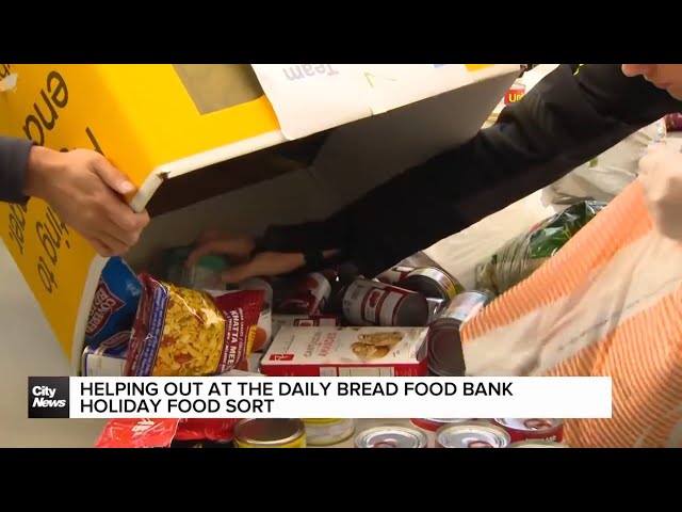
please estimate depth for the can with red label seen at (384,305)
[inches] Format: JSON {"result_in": 51.5}
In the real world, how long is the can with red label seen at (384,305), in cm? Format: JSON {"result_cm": 10.9}
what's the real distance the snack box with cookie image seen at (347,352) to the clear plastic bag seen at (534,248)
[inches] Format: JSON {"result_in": 10.2}
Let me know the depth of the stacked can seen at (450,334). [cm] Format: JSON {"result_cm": 120.9}
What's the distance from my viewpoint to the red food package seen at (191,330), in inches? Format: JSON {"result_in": 45.5}
